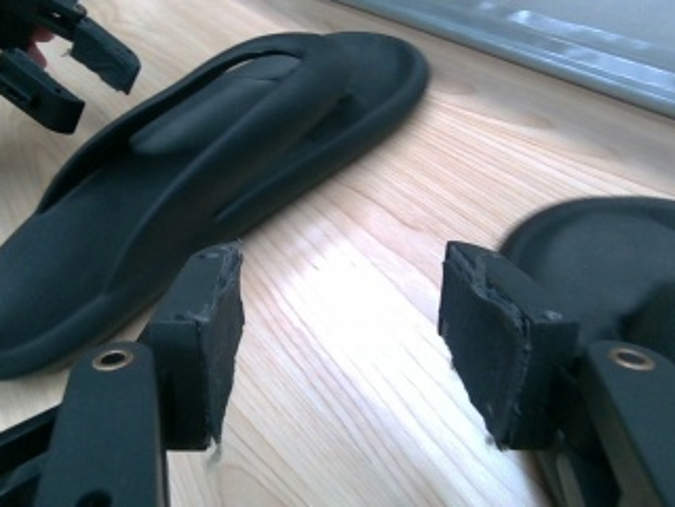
Roughly how far is the point at (635, 288) from the point at (287, 396) in the actual scene (cm)?

13.2 centimeters

how far away is the point at (95, 241) from the camera in this shot
Answer in cm.

20.9 centimeters

Between the point at (625, 406) and the point at (534, 32), how far is it (cm)?

28.1 centimeters

